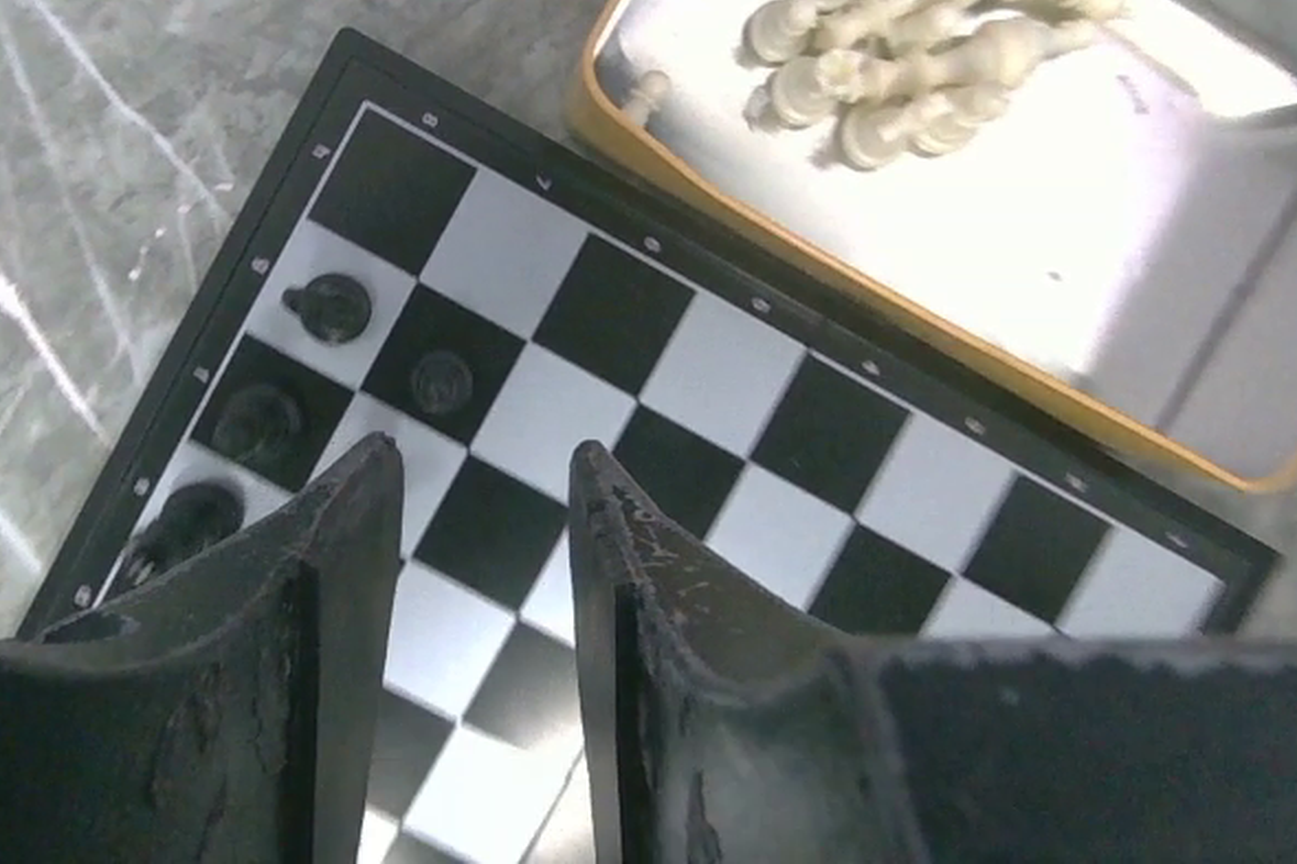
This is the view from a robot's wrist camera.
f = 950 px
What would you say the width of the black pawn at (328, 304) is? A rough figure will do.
2cm
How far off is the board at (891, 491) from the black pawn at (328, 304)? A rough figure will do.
15cm
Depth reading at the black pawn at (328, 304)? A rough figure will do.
23cm
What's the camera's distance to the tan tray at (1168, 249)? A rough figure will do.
26cm
